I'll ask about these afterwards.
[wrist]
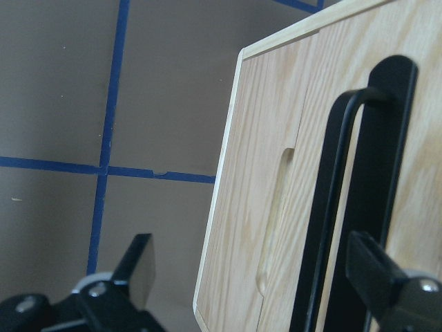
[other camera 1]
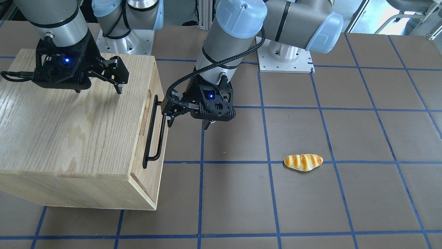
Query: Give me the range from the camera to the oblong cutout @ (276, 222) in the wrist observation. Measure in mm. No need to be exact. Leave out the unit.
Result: 256
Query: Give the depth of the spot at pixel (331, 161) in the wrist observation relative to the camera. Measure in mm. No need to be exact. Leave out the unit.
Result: 160
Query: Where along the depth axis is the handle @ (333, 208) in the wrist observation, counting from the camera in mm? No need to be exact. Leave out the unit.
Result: 158
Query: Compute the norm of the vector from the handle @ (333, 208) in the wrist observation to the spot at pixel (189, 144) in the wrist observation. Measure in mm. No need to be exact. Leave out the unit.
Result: 249
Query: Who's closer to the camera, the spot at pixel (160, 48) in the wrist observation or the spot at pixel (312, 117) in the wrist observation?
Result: spot at pixel (312, 117) in the wrist observation
